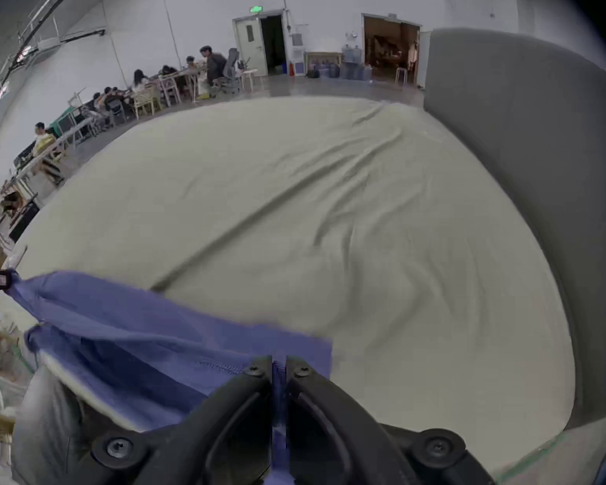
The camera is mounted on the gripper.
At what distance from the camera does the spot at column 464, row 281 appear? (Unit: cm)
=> That's 30.3 centimetres.
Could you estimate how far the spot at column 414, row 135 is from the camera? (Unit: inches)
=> I'd say 27.3 inches.
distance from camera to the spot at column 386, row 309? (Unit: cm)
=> Somewhere near 27.8 centimetres.
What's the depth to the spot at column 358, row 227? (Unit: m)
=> The spot at column 358, row 227 sits about 0.379 metres away.
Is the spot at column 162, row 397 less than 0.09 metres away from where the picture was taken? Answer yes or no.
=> No
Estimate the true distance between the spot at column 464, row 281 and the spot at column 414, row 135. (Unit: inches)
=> It comes to 24.0 inches.
